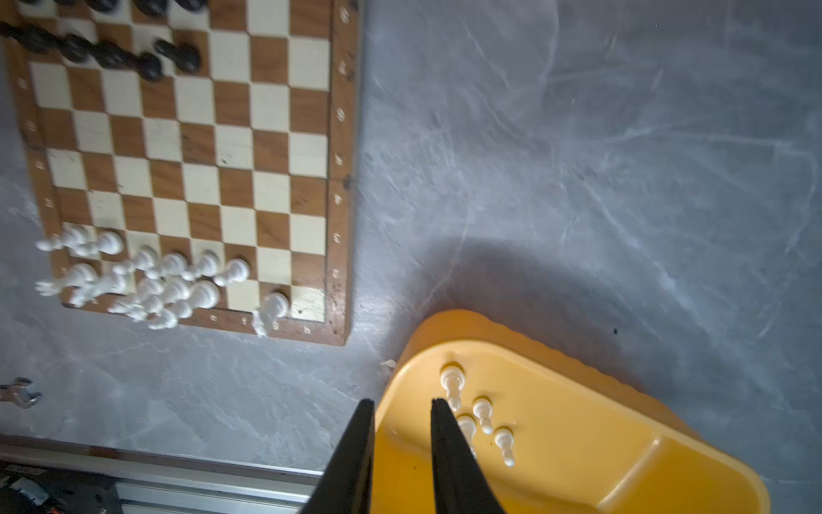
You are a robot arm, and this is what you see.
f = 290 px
(1) Which way is the white pawn at [238, 272] from the gripper, left or right?
Options: right | left
Solution: left
(2) Which way is the yellow bin at [606, 454] from the gripper, left or right?
Options: left | right
Solution: right
(3) Which way is the board at [204, 161] from the gripper, left or right?
Options: left | right
Solution: left
